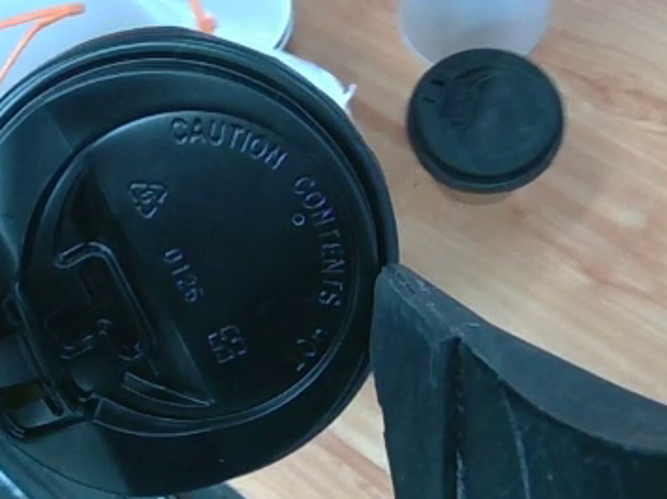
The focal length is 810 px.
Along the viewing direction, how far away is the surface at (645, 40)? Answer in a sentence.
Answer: The camera is 58.7 centimetres from the surface at (645, 40).
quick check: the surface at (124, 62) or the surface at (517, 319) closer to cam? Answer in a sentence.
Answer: The surface at (124, 62) is nearer the lens.
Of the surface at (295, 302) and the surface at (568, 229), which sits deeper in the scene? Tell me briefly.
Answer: the surface at (568, 229)
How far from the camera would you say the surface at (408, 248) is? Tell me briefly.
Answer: 57.3 centimetres from the camera.
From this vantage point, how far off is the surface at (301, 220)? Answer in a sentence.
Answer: It's about 13.9 centimetres away.
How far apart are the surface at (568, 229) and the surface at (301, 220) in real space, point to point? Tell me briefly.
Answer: Roughly 45.5 centimetres.
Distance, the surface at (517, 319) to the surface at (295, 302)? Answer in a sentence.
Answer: They're about 43.4 centimetres apart.
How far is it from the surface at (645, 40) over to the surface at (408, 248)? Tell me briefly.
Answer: Looks like 21.9 centimetres.
